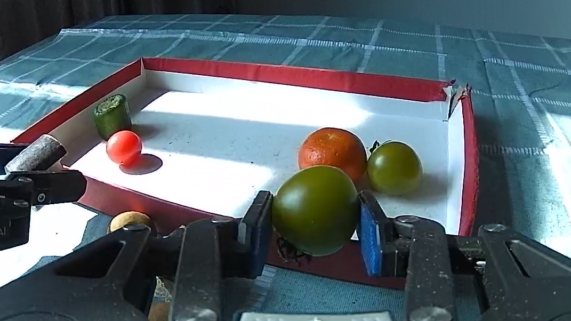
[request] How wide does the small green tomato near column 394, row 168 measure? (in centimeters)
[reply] 3.6 centimeters.
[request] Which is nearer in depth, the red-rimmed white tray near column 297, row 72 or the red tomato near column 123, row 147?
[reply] The red tomato.
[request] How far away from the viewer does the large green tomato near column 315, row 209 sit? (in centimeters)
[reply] 12.8 centimeters.
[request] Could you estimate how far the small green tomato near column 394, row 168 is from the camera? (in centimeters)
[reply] 24.1 centimeters.
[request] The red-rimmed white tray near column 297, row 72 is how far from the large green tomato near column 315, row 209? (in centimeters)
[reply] 24.2 centimeters.
